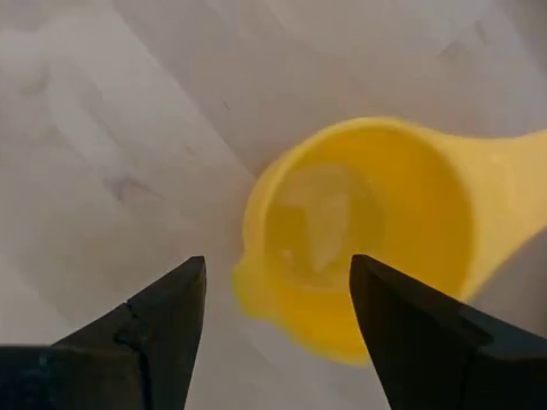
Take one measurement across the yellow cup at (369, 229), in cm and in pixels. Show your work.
Physical span: about 14.8 cm
Edges: (244, 306), (521, 136)
Span in pixels = sqrt((521 - 244)^2 + (306 - 136)^2) = 325 px
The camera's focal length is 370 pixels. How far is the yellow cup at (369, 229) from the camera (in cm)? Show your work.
Depth = focal length * physical span / span in pixels = 370 * 14.8 / 325 = 16.8 cm
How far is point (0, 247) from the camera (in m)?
0.140
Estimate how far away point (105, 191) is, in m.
0.144
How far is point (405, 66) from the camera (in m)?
0.159
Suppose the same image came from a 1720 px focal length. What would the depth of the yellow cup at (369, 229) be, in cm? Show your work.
Depth = focal length * physical span / span in pixels = 1720 * 14.8 / 325 = 78.3 cm
